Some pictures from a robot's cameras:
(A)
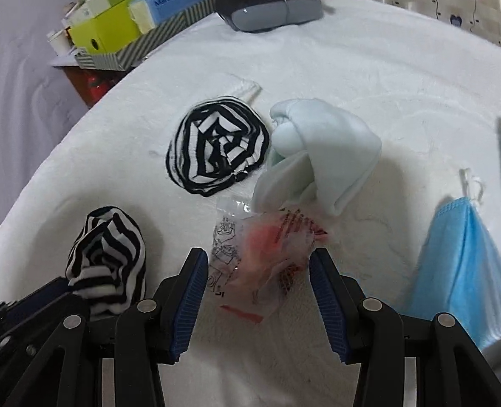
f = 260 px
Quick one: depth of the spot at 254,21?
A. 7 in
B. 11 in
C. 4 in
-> B
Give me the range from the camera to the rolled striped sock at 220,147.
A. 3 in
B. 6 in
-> B
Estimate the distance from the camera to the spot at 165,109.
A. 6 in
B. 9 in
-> B
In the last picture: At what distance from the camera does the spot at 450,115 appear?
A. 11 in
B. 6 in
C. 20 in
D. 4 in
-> B
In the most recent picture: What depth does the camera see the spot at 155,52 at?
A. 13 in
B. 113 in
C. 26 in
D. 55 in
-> A
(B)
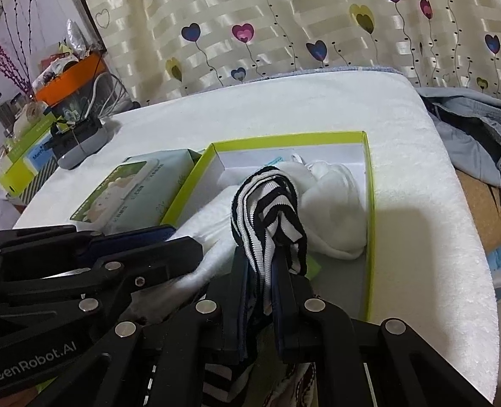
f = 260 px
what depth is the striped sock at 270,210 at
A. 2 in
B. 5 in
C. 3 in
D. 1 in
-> B
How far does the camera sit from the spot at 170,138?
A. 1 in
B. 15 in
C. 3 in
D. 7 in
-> B
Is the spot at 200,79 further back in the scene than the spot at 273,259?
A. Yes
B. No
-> A
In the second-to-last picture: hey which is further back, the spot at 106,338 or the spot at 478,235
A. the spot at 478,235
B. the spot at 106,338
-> A
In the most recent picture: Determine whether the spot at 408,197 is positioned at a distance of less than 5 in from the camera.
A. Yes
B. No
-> B
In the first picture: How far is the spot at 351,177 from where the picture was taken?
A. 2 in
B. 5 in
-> B
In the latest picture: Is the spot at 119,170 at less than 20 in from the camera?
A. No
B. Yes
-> B
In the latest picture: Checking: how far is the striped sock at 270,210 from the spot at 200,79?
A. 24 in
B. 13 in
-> A
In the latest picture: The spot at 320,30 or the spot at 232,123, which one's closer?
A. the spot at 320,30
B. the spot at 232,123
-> B
